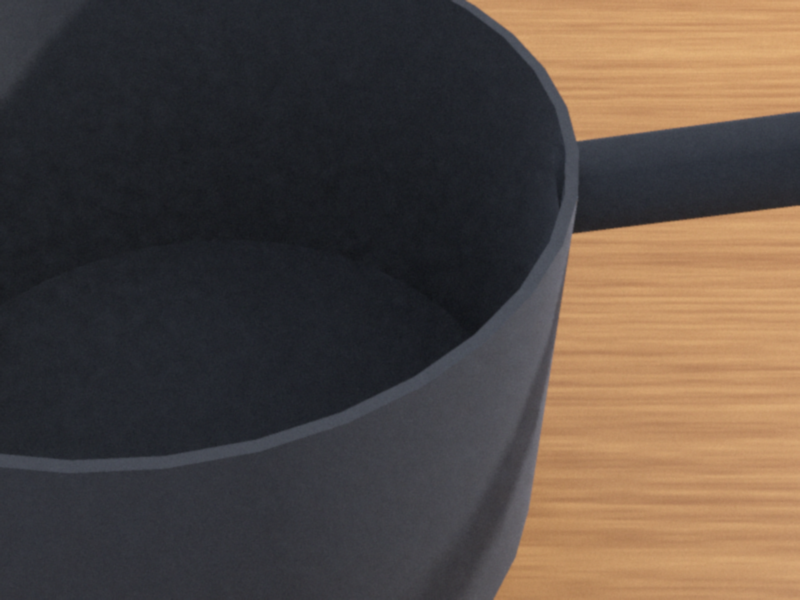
Estimate the real-world distance between the surface at column 267, row 395 and the surface at column 720, row 10. In mm, please. Just the number.

292

Work out how far the surface at column 321, row 335 is from the camera's viewpoint. In mm, please. Just the number.

426

What's the camera depth reading for the surface at column 718, row 47? In mm, please. Just the number.

557

What's the distance from my viewpoint to the surface at column 267, row 395? In mm, please. Just the number.

407

What depth does the camera see the surface at column 720, row 10 at? In mm, please. Just the number.

578

how far between the surface at column 182, row 387 and the surface at column 321, row 335
In mm, please. Just the number.

47

what is distance of the surface at column 182, row 387 to the camera
In mm, please. Just the number.

409

